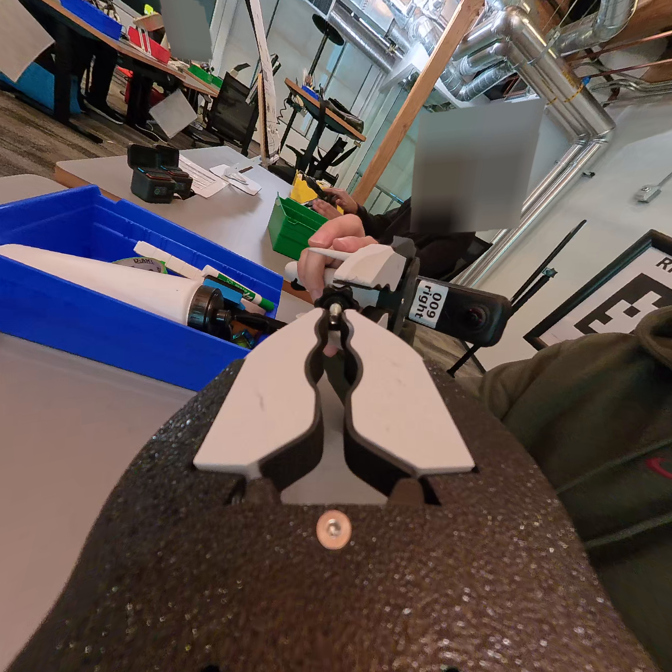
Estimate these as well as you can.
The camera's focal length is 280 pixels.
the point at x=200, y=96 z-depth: 4110 mm
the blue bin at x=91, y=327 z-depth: 278 mm
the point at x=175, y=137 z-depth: 3706 mm
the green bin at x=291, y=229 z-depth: 741 mm
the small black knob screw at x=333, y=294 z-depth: 146 mm
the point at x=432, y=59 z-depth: 2993 mm
